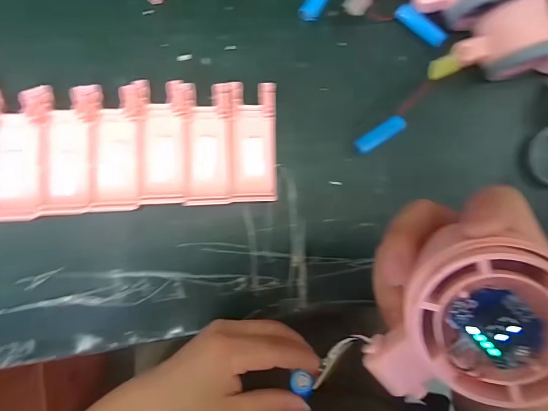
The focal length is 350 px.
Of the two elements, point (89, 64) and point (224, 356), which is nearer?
point (224, 356)

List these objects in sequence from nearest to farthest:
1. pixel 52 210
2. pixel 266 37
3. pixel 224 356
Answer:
pixel 224 356
pixel 52 210
pixel 266 37

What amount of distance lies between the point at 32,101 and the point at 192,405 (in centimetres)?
26.5

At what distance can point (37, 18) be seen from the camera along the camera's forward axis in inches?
11.90

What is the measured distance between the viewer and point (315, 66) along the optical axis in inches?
13.00

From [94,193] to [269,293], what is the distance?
173 millimetres

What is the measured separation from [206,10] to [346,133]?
172 mm

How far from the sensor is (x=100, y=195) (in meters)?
0.295

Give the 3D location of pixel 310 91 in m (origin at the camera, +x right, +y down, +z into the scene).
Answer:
(0.034, -0.107, 0.329)

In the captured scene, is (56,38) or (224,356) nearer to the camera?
(224,356)

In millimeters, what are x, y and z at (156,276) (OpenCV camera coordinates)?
(-102, 61, 303)

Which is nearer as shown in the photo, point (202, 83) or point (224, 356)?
point (224, 356)

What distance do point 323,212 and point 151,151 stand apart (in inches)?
6.37

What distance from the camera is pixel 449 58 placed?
294mm

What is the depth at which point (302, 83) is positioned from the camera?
328mm

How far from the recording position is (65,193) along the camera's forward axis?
292 millimetres

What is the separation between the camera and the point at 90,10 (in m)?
0.310

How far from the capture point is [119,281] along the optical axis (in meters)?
0.299

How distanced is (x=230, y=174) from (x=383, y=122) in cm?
14.9

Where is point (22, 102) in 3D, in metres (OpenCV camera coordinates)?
(-0.206, -0.084, 0.288)

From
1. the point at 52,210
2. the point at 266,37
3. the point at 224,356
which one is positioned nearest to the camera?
the point at 224,356

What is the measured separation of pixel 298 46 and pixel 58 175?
0.791 ft

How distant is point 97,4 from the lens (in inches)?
12.25
